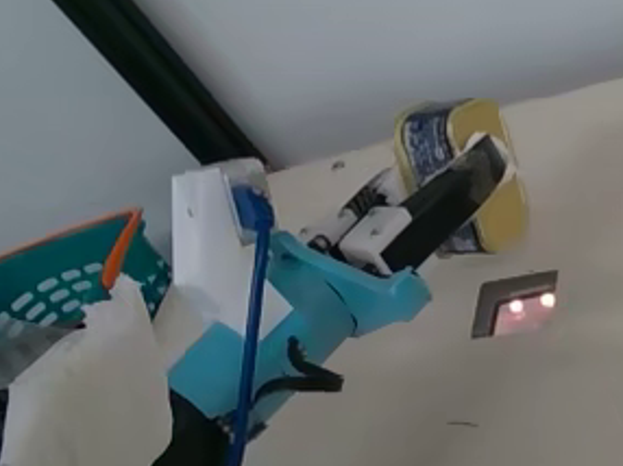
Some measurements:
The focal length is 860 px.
Prompt: Depth reading at the scanner at (515, 303)?
Response: 599 mm.

Prompt: What's the range from the camera to point (11, 42)?
Response: 952 mm.

Prompt: Does the camera see point (332, 438) at a greater distance than point (434, 90)?
Response: No.

Prompt: Which of these two is further from the camera: point (101, 64), point (619, 412)?
Response: Point (101, 64).

Prompt: Let me know the depth of point (377, 14).
Response: 796 mm.

Prompt: What distance is point (517, 417) from the camera at?
Response: 532 mm.

